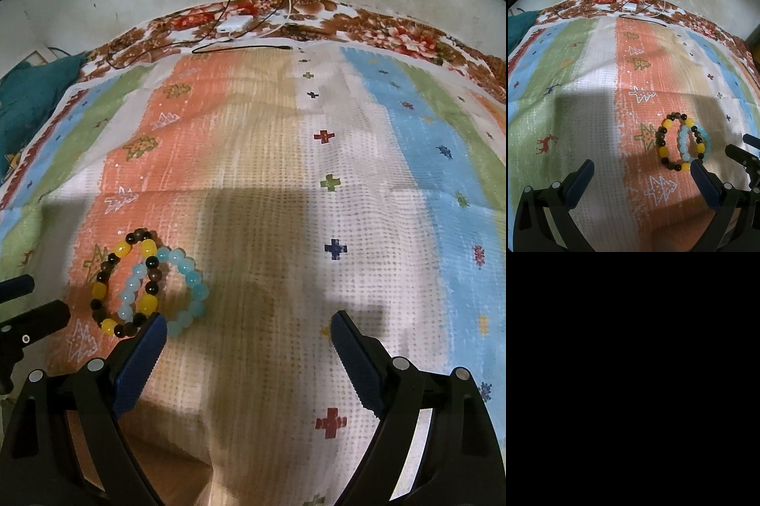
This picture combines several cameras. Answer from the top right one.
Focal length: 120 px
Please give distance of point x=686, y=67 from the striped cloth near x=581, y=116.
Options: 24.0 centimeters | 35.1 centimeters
24.0 centimeters

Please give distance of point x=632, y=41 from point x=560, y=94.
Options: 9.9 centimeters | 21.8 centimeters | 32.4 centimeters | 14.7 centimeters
21.8 centimeters

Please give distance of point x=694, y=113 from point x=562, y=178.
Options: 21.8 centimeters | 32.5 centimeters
21.8 centimeters

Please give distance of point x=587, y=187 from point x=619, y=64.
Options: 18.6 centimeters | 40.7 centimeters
18.6 centimeters

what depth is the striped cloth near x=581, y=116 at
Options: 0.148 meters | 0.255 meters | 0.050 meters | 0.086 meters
0.148 meters

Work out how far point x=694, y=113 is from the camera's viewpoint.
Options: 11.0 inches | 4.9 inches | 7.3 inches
7.3 inches

